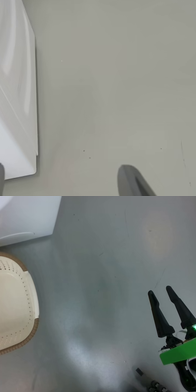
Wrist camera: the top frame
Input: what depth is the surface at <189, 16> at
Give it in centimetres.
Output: The z-distance from the camera to the surface at <189, 16> is 66.0 centimetres.
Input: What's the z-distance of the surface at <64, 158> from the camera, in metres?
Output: The surface at <64, 158> appears at a camera distance of 0.455 metres.
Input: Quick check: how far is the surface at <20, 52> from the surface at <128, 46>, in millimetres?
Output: As the crow flies, the surface at <20, 52> to the surface at <128, 46> is 240 millimetres.
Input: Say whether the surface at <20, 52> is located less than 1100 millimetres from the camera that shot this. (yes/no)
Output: yes
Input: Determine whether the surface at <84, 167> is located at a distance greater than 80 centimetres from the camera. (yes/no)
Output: no
